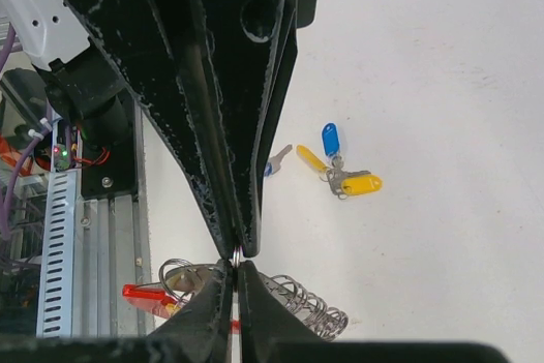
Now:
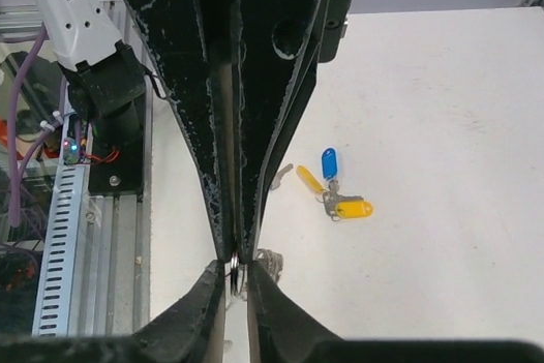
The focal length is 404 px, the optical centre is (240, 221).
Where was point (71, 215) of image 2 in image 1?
[67, 222]
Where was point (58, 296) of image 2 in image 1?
[59, 307]
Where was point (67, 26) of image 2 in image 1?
[34, 23]
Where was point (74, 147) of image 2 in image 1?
[65, 153]
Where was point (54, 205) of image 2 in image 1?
[48, 214]
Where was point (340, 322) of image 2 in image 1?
[358, 306]
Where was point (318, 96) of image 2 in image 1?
[311, 72]
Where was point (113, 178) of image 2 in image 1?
[105, 179]
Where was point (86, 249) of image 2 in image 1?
[84, 256]
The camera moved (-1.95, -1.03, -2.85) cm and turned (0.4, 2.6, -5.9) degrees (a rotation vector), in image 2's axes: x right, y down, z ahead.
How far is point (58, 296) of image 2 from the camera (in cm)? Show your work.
Match in image 1: (59, 307)
Lens distortion: small
With the camera's turn undone = (59, 307) rotated by (-0.4, -2.6, 5.9) degrees = (28, 291)
Shift in x = 28 - 58 = -30 px
Pixels from centre = 28 - 240 = -212 px
Depth = (focal length * move right - pixels from centre * move ahead) / shift = (404 * (-1.95) - (-212) * (-2.85)) / (-30) = (-787.8 - 604.2) / (-30) = -1392 / (-30) = 46.4 cm
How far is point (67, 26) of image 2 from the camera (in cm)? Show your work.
Match in image 1: (34, 23)
Lens distortion: small
With the camera's turn undone = (34, 23) rotated by (-0.4, -2.6, 5.9) degrees = (33, 0)
Shift in x = 33 - 67 = -34 px
Pixels from centre = 33 - 240 = -207 px
Depth = (focal length * move right - pixels from centre * move ahead) / shift = (404 * (-1.95) - (-207) * (-2.85)) / (-34) = (-787.8 - 589.95) / (-34) = -1377.75 / (-34) = 40.5 cm
